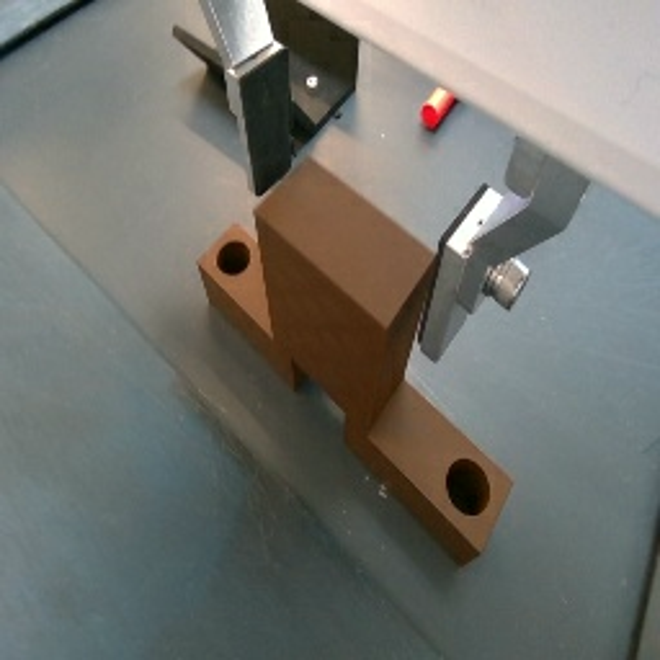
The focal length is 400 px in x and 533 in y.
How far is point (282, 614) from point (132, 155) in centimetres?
27.1

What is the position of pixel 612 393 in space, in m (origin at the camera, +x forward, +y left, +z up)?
(0.227, -0.165, -0.027)

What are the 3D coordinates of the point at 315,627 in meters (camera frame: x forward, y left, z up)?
(0.152, 0.003, -0.085)

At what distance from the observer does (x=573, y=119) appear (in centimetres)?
6.1

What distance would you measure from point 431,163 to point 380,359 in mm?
203

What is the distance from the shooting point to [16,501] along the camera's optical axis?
12.9 centimetres

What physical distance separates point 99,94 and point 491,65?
1.195 feet

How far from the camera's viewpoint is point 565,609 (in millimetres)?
183

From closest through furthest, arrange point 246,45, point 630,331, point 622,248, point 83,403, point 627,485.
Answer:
point 246,45
point 83,403
point 627,485
point 630,331
point 622,248

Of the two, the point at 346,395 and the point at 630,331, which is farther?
the point at 630,331

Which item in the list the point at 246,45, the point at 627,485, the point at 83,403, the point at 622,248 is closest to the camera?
the point at 246,45

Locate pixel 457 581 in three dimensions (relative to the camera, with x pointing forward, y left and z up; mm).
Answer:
(188, -64, -89)

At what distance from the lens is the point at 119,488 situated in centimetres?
15.2

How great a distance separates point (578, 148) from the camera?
6.2 centimetres

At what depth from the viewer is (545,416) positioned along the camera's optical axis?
0.221 m

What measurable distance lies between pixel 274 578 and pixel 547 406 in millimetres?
165

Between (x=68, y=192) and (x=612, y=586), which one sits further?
(x=68, y=192)

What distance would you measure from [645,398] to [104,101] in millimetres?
417

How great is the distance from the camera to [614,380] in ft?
0.757

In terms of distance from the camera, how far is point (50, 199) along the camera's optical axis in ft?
0.941

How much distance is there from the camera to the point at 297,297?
0.158 m

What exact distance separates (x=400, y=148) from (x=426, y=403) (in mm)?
176

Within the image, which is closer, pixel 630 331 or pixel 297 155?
pixel 630 331
